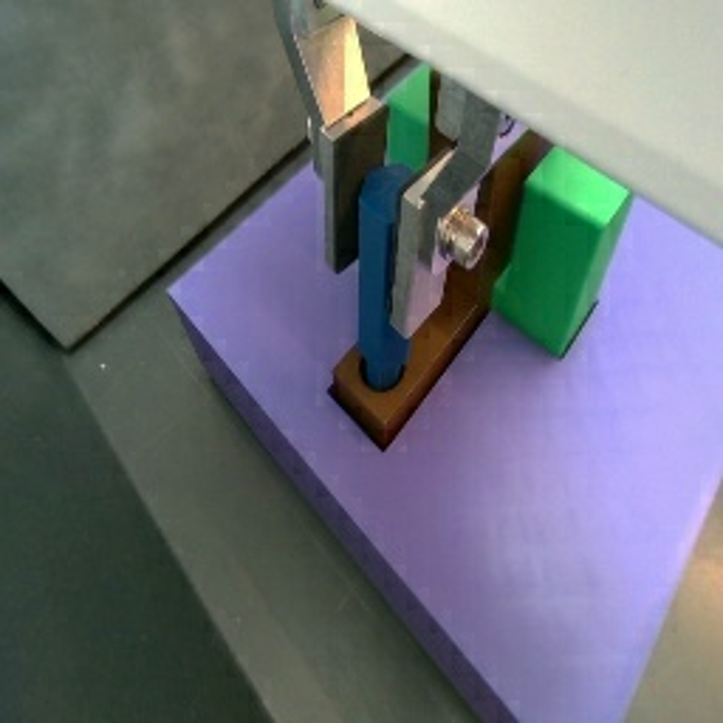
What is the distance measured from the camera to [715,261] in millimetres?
204

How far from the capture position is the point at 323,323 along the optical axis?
0.689 ft

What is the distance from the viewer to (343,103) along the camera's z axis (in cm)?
13.0

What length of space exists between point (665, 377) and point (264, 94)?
0.995 ft

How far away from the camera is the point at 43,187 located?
0.28m

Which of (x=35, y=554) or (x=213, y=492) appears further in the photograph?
(x=213, y=492)

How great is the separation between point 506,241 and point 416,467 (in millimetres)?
79

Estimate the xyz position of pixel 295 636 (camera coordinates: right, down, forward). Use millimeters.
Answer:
(-26, 92, 199)

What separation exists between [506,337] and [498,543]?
7.1 cm

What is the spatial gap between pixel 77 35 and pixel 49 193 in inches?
3.16

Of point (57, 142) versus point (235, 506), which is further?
point (57, 142)

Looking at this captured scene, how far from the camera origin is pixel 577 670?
137 mm

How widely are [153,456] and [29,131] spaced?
17.5cm

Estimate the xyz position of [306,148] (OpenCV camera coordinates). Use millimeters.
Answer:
(-39, -134, 365)

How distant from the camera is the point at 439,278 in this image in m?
0.14

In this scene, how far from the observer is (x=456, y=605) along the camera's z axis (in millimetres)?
149

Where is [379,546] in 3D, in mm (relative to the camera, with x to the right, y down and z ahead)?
(10, 50, 160)

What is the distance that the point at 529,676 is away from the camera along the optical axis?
0.14 meters

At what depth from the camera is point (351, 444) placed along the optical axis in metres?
0.18

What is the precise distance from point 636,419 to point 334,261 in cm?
12.7

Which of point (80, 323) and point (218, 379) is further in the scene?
point (80, 323)

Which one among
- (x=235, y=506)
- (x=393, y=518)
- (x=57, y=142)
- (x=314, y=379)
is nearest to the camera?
(x=393, y=518)

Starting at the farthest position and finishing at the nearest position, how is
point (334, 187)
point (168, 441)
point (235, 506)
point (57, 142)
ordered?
point (57, 142)
point (168, 441)
point (235, 506)
point (334, 187)
